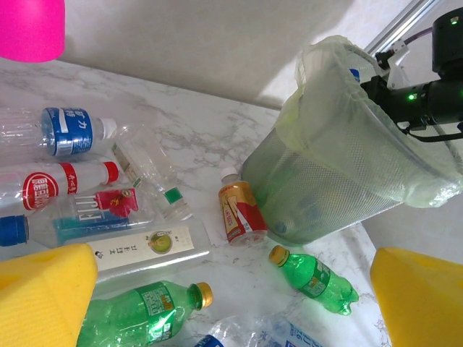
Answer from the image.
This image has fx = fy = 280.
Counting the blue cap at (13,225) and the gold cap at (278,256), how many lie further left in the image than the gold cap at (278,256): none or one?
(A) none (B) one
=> (B) one
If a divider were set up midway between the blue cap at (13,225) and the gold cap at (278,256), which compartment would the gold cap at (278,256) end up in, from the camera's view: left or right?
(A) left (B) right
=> (B) right
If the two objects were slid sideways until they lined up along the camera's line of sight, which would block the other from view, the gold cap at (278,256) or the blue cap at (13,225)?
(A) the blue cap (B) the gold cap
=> (A) the blue cap
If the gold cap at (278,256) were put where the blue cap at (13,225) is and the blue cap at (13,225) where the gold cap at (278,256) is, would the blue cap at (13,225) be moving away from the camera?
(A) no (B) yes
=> (B) yes
